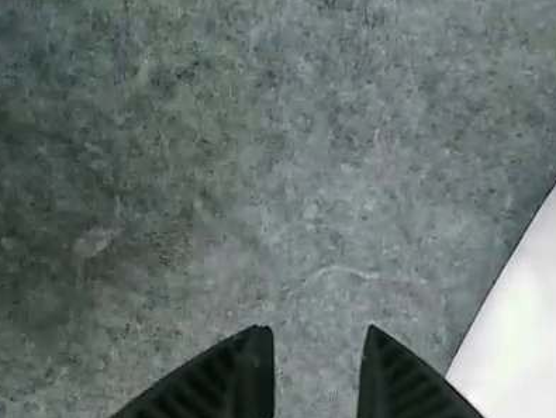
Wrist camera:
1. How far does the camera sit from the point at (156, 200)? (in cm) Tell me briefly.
Estimated at 22.7 centimetres.
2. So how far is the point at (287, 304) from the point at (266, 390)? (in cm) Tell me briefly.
10.5 centimetres or so.
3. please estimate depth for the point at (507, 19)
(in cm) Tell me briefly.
About 21.3 centimetres from the camera.
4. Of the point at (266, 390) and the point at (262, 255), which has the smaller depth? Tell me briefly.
The point at (266, 390) is closest.
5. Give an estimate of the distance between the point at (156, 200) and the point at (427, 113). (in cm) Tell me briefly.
That's roughly 9.9 centimetres.
